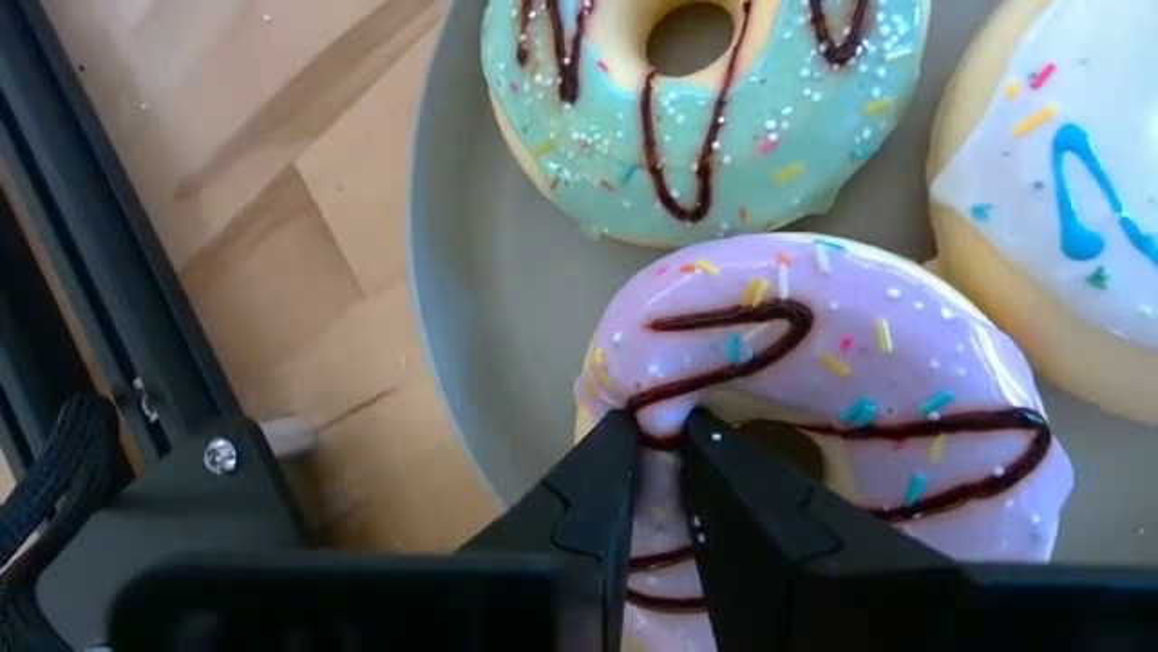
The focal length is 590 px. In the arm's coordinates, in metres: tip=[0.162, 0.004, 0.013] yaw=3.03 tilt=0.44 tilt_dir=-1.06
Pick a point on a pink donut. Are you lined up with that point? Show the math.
Pink donut: pixel (869, 354)
Spot straight below the gripper: (673, 403)
Error right in the picture ≈ 0.037 m
Error up in the picture ≈ 0.016 m
Picture right, in the arm's axes = (cos(yaw), sin(yaw)) = (cos(3.03), sin(3.03)) = (-0.994, 0.111)
Picture up, in the arm's axes = (-sin(yaw), cos(yaw)) = (-0.111, -0.994)
Move = error right × picture right + error up × picture up = 0.037 × (-0.994, 0.111) + 0.016 × (-0.111, -0.994) = (-0.039, -0.012) m
New position = tip + move = (0.162, 0.004) + (-0.039, -0.012) = (0.123, -0.008) m
Distance to move = √((-0.039)² + (-0.012)²) = 0.041 m
Lined up (within 0.02 m)? 0.041 ≥ 0.02, so no
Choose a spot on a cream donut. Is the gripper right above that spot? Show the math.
Cream donut: pixel (1068, 201)
Spot straight below the gripper: (673, 403)
Error right in the picture ≈ 0.064 m
Error up in the picture ≈ 0.037 m
Picture right, in the arm's axes = (cos(yaw), sin(yaw)) = (cos(3.03), sin(3.03)) = (-0.994, 0.111)
Picture up, in the arm's axes = (-sin(yaw), cos(yaw)) = (-0.111, -0.994)
Move = error right × picture right + error up × picture up = 0.064 × (-0.994, 0.111) + 0.037 × (-0.111, -0.994) = (-0.068, -0.030) m
New position = tip + move = (0.162, 0.004) + (-0.068, -0.030) = (0.094, -0.026) m
Distance to move = √((-0.068)² + (-0.030)²) = 0.074 m
Lined up (within 0.02 m)? 0.074 ≥ 0.02, so no
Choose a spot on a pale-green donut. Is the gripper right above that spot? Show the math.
Pale-green donut: pixel (724, 109)
Spot straight below the gripper: (673, 403)
Error right in the picture ≈ 0.017 m
Error up in the picture ≈ 0.056 m
Picture right, in the arm's axes = (cos(yaw), sin(yaw)) = (cos(3.03), sin(3.03)) = (-0.994, 0.111)
Picture up, in the arm's axes = (-sin(yaw), cos(yaw)) = (-0.111, -0.994)
Move = error right × picture right + error up × picture up = 0.017 × (-0.994, 0.111) + 0.056 × (-0.111, -0.994) = (-0.023, -0.054) m
New position = tip + move = (0.162, 0.004) + (-0.023, -0.054) = (0.139, -0.050) m
Distance to move = √((-0.023)² + (-0.054)²) = 0.059 m
Lined up (within 0.02 m)? 0.059 ≥ 0.02, so no
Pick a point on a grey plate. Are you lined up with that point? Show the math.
Grey plate: pixel (462, 308)
Spot straight below the gripper: (673, 403)
Error right in the picture ≈ -0.050 m
Error up in the picture ≈ 0.027 m
Picture right, in the arm's axes = (cos(yaw), sin(yaw)) = (cos(3.03), sin(3.03)) = (-0.994, 0.111)
Picture up, in the arm's axes = (-sin(yaw), cos(yaw)) = (-0.111, -0.994)
Move = error right × picture right + error up × picture up = -0.050 × (-0.994, 0.111) + 0.027 × (-0.111, -0.994) = (0.047, -0.032) m
New position = tip + move = (0.162, 0.004) + (0.047, -0.032) = (0.209, -0.028) m
Distance to move = √(0.047² + (-0.032)²) = 0.057 m
Lined up (within 0.02 m)? 0.057 ≥ 0.02, so no
